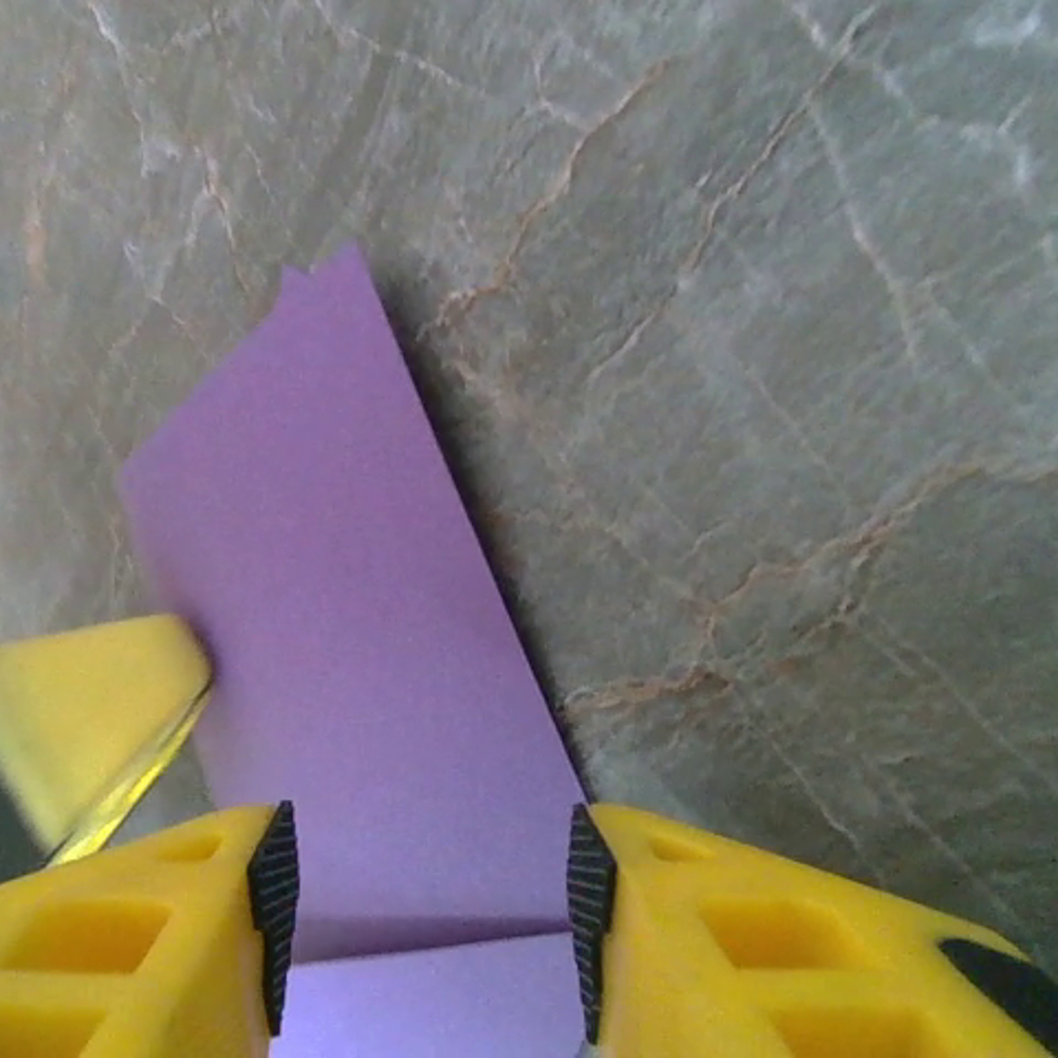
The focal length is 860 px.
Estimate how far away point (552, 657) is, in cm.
11.2
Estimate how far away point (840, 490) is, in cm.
8.2
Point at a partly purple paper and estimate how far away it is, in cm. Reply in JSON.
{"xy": [503, 997], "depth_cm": 12.3}
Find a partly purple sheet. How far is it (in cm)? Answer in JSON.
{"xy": [298, 519], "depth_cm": 13.9}
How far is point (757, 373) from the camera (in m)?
0.087
